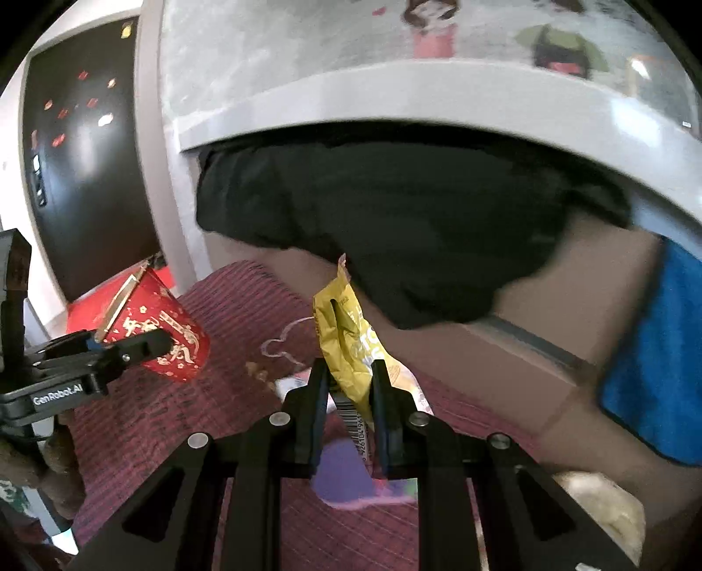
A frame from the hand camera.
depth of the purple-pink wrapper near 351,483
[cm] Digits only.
19.7

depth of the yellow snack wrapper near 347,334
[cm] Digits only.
11.1

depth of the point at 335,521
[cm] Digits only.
18.9

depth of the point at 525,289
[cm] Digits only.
19.7

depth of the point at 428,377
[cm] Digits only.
32.5

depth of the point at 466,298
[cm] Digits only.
20.1

